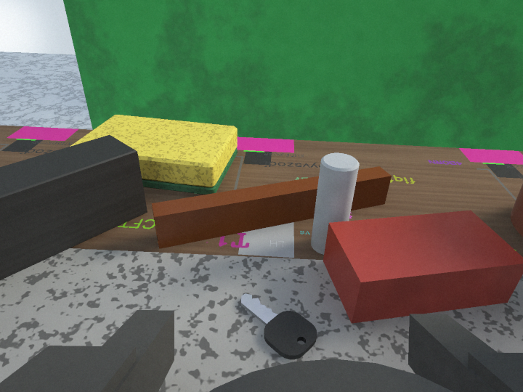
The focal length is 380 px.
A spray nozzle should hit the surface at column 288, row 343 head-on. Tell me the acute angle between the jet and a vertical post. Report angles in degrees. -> 0
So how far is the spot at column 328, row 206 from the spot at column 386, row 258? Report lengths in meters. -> 0.04
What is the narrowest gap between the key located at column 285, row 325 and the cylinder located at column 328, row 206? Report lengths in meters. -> 0.05
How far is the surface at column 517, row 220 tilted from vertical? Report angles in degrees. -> 2
